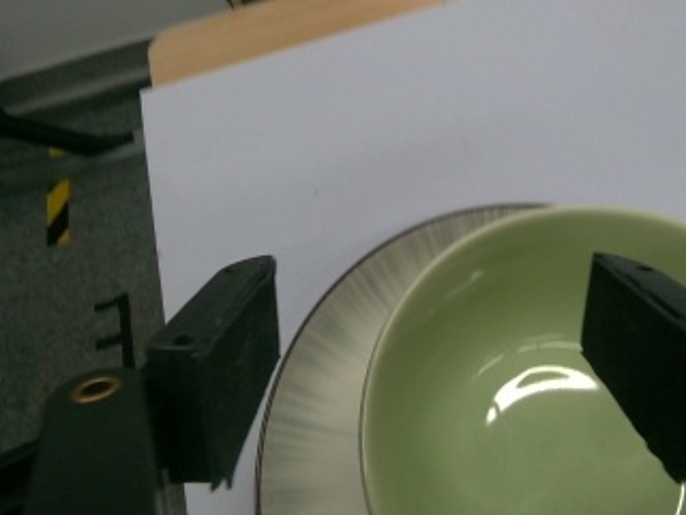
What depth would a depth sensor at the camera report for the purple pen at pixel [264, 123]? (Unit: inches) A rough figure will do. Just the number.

not in frame

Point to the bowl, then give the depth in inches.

[530, 355], 7 inches

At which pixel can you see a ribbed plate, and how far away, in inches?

[331, 355], 7 inches

